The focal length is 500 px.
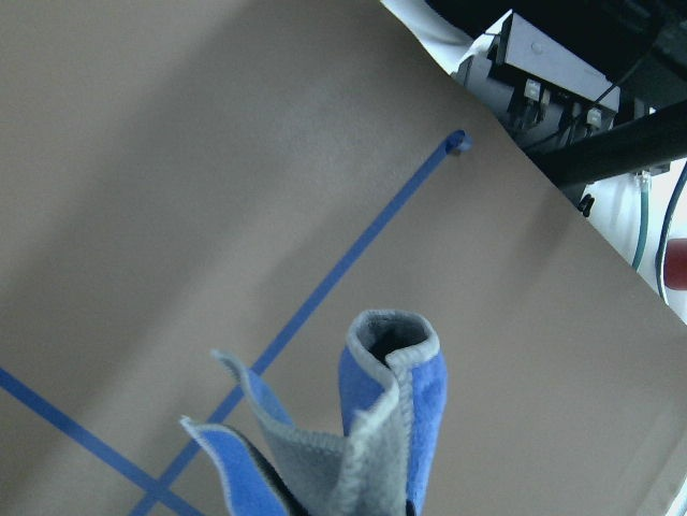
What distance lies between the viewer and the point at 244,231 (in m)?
0.379

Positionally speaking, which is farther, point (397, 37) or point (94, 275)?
point (397, 37)

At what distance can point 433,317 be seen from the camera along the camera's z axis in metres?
0.417

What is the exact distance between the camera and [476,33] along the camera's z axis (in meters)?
0.528

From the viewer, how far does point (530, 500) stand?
43.7 cm

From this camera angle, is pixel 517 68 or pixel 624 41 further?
pixel 517 68

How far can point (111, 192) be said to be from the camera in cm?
35.5

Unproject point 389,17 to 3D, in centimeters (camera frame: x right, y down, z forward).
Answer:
(3.7, -19.8, 41.3)

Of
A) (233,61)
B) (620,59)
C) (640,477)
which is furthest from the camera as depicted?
(640,477)

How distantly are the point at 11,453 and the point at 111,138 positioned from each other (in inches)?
8.92

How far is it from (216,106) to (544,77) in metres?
0.329

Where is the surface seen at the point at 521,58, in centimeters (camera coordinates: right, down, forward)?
(17.6, -19.7, 49.4)

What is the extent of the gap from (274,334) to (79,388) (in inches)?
5.49

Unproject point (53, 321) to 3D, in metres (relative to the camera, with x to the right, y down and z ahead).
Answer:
(-0.202, 0.045, 0.343)

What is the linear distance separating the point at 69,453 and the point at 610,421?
1.488 feet

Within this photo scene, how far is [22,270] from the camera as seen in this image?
0.339m

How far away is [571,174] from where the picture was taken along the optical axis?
447 millimetres

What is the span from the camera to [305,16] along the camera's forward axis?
0.395 meters

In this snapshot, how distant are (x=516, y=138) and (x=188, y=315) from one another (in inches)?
14.08

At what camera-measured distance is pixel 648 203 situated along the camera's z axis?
60.3cm

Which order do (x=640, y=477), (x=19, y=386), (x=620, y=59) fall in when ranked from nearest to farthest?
(x=19, y=386) → (x=620, y=59) → (x=640, y=477)

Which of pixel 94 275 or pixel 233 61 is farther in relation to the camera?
pixel 233 61

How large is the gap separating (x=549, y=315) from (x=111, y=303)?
36.2 centimetres
